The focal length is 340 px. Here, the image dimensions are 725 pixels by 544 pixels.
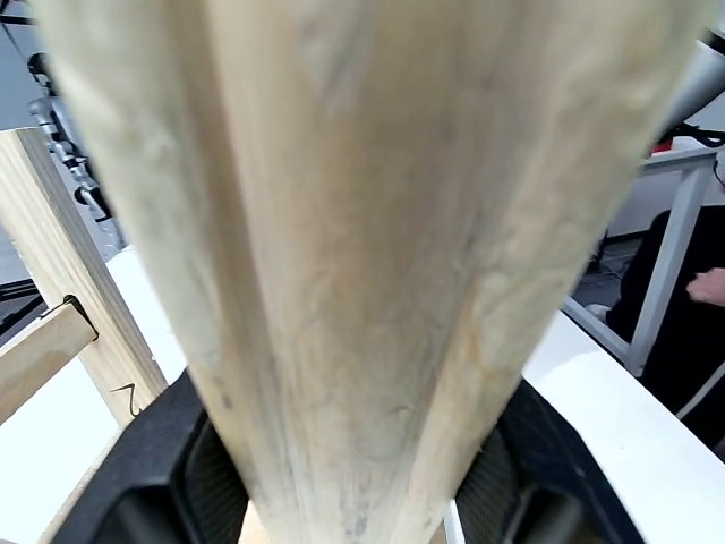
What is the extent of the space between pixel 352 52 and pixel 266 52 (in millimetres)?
12

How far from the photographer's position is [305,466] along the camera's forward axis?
0.066 m

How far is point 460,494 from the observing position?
0.073 metres

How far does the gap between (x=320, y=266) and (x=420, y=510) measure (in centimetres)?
5.6

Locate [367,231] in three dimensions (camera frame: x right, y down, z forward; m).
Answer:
(0.001, -0.010, 0.054)

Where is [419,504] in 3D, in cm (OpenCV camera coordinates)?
(1.2, 4.3, 7.2)

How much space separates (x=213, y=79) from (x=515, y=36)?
0.043 metres

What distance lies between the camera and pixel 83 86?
0.052m

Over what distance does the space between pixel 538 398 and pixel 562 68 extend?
0.057 metres

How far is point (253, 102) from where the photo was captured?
50 millimetres

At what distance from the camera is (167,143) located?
52mm

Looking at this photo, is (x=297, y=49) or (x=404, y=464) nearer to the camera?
(x=297, y=49)

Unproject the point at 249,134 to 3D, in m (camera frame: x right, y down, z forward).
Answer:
(-0.017, -0.024, 0.051)

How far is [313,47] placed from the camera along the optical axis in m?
0.046

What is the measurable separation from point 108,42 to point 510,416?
89mm

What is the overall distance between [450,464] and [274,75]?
0.235 feet

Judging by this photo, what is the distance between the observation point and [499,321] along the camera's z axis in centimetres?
6.1

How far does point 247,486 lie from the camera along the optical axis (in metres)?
0.069

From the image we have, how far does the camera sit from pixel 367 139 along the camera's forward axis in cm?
4.9
